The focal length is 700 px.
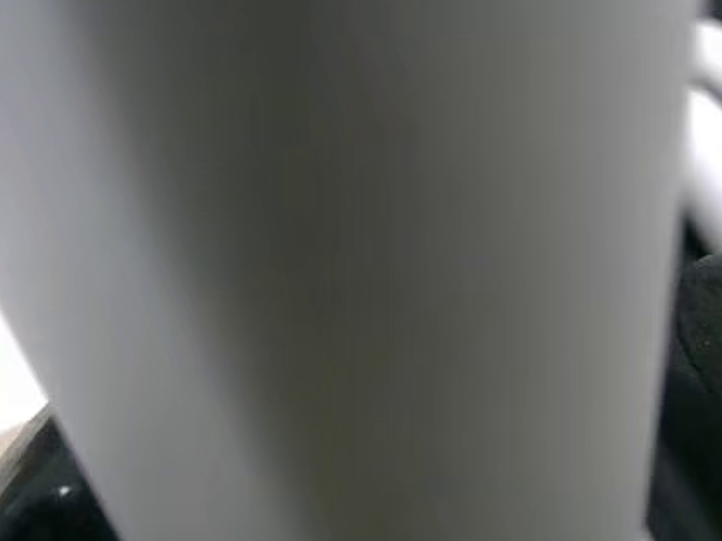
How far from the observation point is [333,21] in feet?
0.227

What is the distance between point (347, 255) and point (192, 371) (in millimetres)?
25

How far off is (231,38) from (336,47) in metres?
0.010

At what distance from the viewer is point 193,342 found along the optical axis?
86 millimetres

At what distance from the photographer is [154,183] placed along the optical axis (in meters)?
0.080

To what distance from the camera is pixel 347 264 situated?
0.078 meters

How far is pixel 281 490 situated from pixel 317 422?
1.2cm

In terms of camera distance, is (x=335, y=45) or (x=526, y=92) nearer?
(x=335, y=45)

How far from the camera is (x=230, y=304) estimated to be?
3.26 inches

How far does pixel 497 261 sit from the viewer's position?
0.092 meters

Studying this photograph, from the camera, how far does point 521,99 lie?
9.5cm

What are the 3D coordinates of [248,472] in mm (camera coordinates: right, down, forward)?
(-14, 25, 91)

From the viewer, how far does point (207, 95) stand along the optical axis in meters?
0.072

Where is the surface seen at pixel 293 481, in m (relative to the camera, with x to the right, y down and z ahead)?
(-0.008, 0.026, 0.089)

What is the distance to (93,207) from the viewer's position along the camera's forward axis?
0.085 metres

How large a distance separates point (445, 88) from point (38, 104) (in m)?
0.045

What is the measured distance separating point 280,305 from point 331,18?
0.032 metres

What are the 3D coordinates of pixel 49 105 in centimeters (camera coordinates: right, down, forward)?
(-3.4, -1.8, 7.9)

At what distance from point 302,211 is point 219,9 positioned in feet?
0.073
